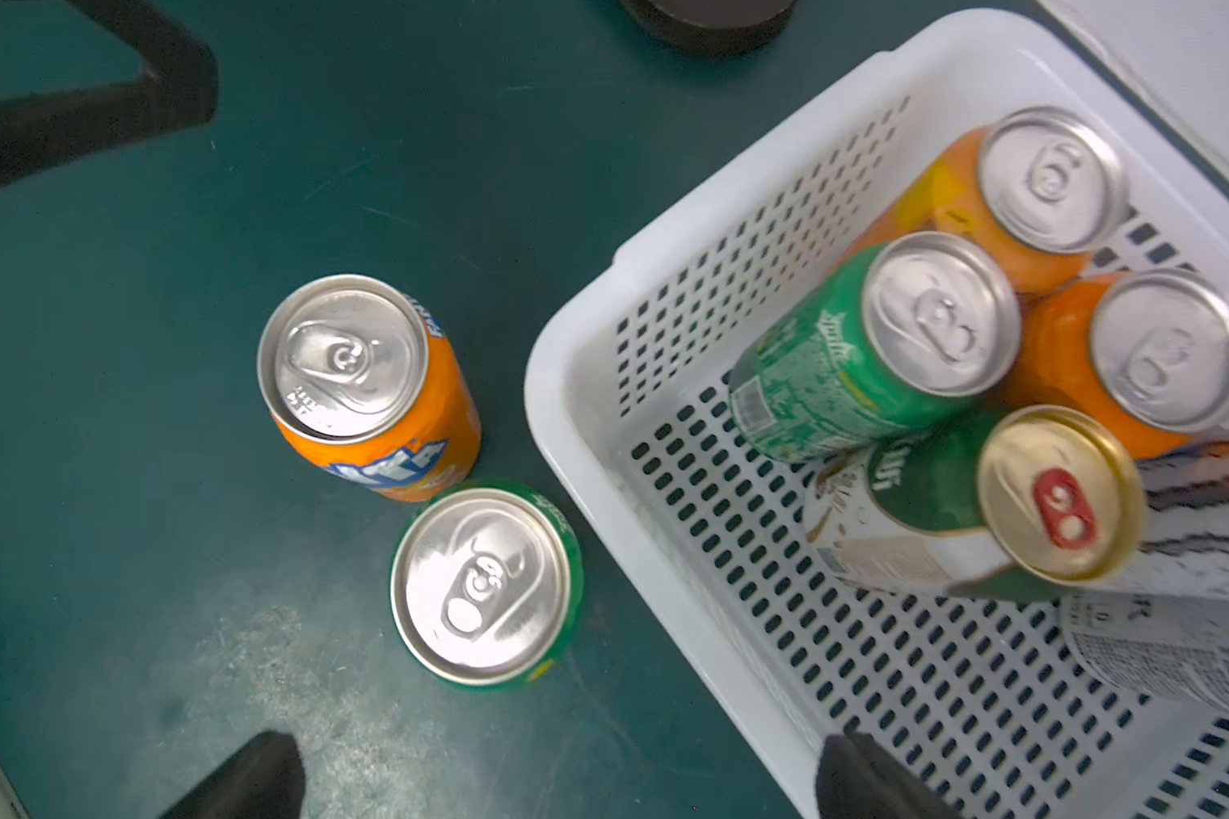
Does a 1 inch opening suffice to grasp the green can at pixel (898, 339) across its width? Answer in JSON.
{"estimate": false}
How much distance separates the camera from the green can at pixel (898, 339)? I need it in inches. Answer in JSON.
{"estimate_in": 7.1}
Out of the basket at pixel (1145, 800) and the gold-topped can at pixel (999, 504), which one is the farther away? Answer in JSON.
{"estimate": "basket"}
